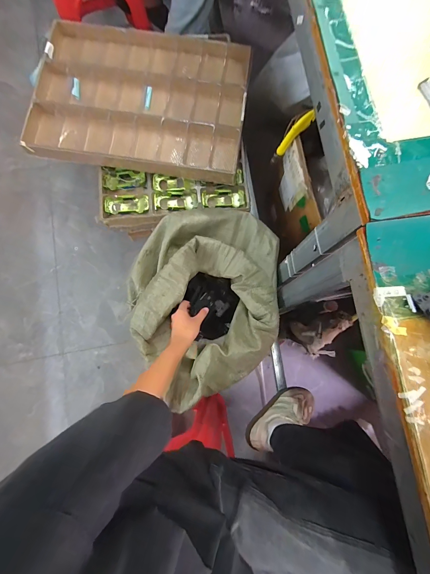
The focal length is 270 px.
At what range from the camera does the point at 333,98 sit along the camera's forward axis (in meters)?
0.336

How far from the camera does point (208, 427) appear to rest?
2.394 feet

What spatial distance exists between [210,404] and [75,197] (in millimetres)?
965

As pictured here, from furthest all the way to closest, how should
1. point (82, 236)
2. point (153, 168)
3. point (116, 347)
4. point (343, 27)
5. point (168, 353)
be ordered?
point (82, 236) > point (116, 347) > point (153, 168) > point (168, 353) > point (343, 27)

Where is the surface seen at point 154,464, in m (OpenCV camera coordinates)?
(-0.093, 0.272, 0.418)

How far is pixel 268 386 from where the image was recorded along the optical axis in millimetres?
1028

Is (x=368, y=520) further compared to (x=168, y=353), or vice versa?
(x=168, y=353)

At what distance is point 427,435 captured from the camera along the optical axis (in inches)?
10.38

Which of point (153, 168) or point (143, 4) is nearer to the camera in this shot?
point (153, 168)

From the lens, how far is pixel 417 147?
31.9 cm

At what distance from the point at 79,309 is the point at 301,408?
2.830 ft

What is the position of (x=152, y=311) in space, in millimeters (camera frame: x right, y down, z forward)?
(-140, 54, 608)

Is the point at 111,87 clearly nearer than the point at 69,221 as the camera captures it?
Yes

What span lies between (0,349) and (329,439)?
1.203 meters

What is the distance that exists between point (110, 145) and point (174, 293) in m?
0.568

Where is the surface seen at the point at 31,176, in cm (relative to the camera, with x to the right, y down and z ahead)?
(-78.2, -46.9, 116.0)

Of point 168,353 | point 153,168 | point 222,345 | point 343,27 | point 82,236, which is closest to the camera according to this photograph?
point 343,27

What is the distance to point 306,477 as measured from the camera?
43.1 centimetres

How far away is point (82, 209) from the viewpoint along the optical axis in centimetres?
113.2

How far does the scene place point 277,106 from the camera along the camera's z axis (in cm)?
104.0

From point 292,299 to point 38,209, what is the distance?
1.129 metres

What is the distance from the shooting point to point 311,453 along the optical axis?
2.063ft

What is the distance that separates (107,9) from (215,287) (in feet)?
4.988
